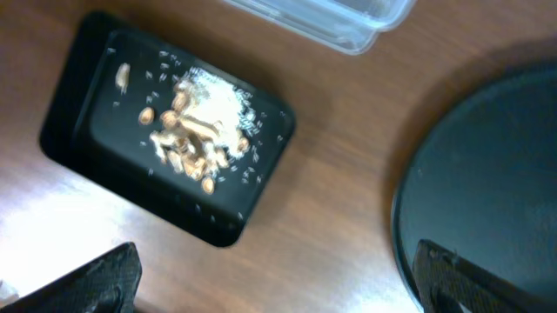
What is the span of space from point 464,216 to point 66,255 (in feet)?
1.757

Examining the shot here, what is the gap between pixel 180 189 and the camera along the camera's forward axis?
1.208ft

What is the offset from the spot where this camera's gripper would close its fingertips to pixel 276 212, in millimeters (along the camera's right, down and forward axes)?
(-3, 38, 268)

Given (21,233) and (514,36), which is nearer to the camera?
(514,36)

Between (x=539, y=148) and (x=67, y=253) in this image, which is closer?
(x=539, y=148)

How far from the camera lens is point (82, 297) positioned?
0.068 metres

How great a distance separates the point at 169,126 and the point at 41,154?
192mm

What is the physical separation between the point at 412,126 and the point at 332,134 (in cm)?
9.6

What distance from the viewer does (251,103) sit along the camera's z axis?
1.126 feet

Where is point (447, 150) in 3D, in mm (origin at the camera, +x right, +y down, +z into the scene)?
(199, -7, 332)

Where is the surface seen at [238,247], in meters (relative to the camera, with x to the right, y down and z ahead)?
(-0.054, 0.120, 0.374)

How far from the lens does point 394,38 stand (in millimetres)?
325

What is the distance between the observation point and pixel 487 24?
1.032 ft

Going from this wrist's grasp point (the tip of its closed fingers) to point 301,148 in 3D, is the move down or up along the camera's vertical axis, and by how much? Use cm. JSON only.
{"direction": "up", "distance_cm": 4.4}

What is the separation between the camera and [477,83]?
32.3 cm

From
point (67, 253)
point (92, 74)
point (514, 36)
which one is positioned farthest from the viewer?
point (67, 253)

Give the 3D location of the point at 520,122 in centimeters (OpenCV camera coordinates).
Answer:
(27.7, -4.0, 32.1)

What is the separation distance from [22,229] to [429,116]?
56.9 centimetres

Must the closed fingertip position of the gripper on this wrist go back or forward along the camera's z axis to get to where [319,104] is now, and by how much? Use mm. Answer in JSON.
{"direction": "forward", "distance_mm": 246}

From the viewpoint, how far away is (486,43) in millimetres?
317

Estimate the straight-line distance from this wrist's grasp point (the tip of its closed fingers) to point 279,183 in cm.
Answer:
26.3

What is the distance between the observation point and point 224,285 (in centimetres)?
38.3

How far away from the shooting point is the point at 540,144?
1.060ft

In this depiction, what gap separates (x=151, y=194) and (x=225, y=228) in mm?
106

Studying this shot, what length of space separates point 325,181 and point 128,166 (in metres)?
0.257

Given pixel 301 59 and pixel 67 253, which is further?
pixel 67 253

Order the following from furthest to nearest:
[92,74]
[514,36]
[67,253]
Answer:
[67,253] > [92,74] > [514,36]
